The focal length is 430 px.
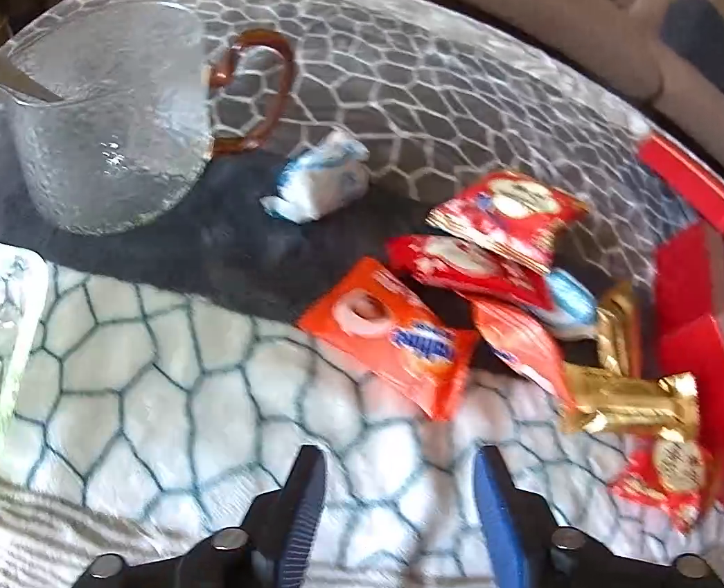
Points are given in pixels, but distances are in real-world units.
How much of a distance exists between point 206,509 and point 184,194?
14.6cm

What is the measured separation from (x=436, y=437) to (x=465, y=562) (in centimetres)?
5.7

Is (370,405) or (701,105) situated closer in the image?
(370,405)

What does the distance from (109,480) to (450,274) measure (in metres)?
0.16

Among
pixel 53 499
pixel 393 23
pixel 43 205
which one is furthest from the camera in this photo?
pixel 393 23

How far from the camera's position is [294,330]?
18.1 cm

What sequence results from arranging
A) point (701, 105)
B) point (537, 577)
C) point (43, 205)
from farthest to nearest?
point (701, 105) → point (43, 205) → point (537, 577)

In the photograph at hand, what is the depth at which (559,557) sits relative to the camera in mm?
64

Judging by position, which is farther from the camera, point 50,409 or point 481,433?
point 481,433

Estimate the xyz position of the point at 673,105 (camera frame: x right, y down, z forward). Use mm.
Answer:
(772, -523, 809)

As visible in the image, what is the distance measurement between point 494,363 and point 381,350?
0.07 m

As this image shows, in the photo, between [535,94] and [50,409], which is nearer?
[50,409]

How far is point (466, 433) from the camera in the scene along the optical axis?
17.9 centimetres

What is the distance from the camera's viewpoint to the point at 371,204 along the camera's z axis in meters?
0.23

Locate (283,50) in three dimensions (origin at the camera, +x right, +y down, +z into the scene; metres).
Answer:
(-0.035, -0.104, 0.159)

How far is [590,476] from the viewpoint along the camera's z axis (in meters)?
0.18

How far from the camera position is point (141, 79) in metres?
0.13

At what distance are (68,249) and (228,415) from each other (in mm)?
113

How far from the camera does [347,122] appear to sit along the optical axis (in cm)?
25.4

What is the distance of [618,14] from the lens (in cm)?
84.2

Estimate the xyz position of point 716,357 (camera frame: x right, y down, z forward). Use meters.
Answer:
(0.221, 0.032, 0.198)

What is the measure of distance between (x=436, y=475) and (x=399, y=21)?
387 millimetres

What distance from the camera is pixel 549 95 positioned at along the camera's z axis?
0.36 meters
